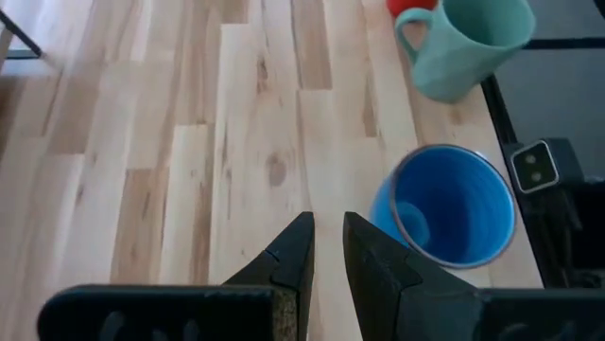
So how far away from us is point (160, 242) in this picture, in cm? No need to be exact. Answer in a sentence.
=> Looking through the camera, point (160, 242) is about 29 cm away.
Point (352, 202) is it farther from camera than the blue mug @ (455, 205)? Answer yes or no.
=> yes
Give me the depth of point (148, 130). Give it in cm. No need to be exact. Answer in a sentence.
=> The z-distance from the camera to point (148, 130) is 33 cm.
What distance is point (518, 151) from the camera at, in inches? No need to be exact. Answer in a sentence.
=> From where the picture was taken, point (518, 151) is about 13 in away.
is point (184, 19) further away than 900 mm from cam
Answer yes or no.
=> no
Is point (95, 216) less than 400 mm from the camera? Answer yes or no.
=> yes
